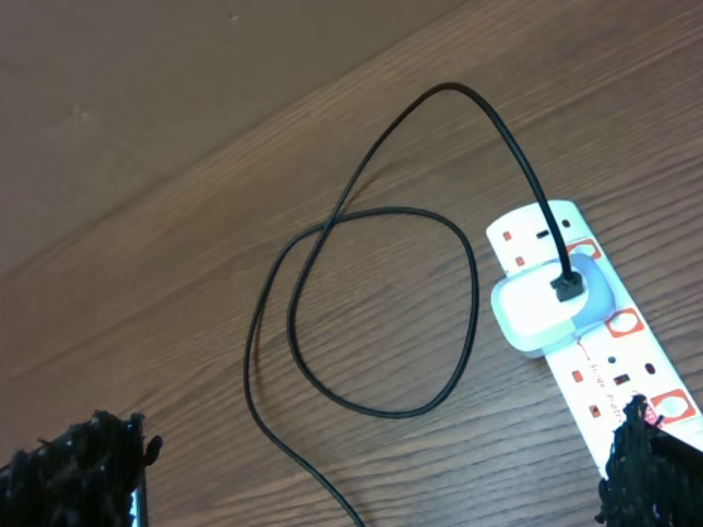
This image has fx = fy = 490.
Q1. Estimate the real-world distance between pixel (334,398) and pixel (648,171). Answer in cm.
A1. 29.3 cm

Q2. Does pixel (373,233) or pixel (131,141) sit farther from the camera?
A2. pixel (131,141)

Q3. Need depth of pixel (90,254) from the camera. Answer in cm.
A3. 61.7 cm

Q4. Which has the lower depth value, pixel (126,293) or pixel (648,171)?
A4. pixel (648,171)

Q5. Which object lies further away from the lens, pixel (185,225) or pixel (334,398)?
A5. pixel (185,225)

